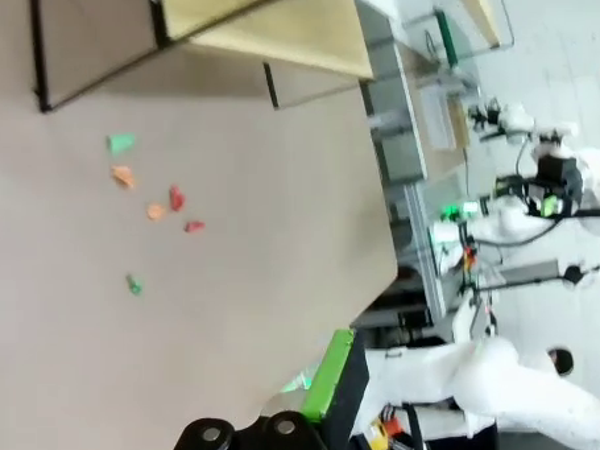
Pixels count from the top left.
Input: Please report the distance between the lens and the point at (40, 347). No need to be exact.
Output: Approximately 39 centimetres
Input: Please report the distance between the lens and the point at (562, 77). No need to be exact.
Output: Approximately 212 centimetres
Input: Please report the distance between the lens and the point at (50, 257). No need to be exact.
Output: Approximately 43 centimetres
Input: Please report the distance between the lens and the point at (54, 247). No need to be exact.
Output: Approximately 43 centimetres
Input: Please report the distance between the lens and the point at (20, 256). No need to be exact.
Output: Approximately 40 centimetres
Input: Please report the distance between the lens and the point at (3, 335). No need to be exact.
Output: Approximately 35 centimetres
